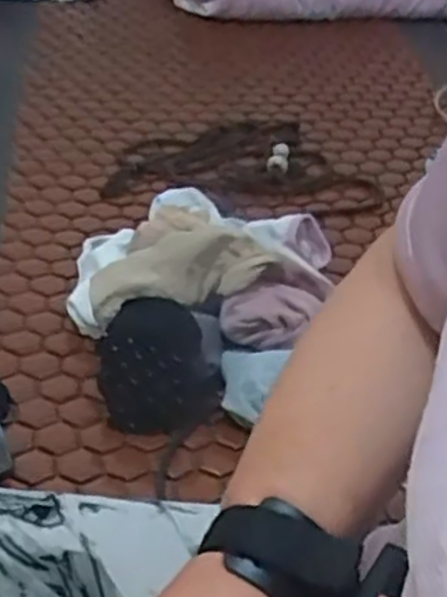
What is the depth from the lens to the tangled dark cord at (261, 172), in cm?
98.4
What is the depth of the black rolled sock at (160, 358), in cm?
63.7
